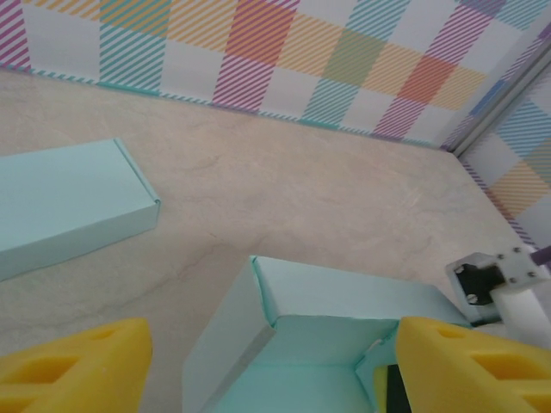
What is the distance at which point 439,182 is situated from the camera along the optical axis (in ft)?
2.165

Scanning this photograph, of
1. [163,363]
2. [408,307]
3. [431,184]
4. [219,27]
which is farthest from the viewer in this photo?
[431,184]

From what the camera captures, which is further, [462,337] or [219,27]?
[219,27]

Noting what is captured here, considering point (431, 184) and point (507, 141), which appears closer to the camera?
point (431, 184)

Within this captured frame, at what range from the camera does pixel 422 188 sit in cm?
62.4

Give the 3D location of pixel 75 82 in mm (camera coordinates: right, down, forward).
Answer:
(-283, -182, 484)

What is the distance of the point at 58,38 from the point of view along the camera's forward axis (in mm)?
456

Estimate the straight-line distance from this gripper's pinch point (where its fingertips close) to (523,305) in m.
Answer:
0.158

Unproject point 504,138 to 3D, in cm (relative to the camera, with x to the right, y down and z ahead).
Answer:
(51.4, -15.3, 73.4)

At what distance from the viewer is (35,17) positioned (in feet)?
1.422

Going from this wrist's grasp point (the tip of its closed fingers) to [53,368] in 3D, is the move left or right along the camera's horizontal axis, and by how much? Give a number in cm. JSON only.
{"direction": "left", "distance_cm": 4.7}

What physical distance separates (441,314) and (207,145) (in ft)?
1.231

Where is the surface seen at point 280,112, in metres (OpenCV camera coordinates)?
(0.018, -0.178, 0.632)

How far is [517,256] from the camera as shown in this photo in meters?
0.178

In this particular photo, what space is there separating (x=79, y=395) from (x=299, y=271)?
0.120 meters

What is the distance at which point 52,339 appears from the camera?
0.865 ft

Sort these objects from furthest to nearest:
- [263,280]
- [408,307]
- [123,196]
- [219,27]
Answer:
[219,27]
[123,196]
[408,307]
[263,280]

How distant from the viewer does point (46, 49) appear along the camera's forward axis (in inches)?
18.26

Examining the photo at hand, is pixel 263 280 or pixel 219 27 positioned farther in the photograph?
pixel 219 27

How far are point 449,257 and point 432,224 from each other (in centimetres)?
6.3

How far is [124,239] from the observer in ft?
1.123

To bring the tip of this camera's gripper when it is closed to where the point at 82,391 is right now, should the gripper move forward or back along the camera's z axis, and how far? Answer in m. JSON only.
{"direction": "back", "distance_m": 0.031}

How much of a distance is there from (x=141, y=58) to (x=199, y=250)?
0.323 meters

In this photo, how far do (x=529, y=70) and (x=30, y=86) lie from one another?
87.5 centimetres

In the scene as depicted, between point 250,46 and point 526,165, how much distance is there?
1.992ft

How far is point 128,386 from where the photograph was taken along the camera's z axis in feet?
0.266

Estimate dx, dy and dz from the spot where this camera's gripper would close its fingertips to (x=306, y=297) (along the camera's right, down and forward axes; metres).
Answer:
(0.016, 0.007, 0.065)
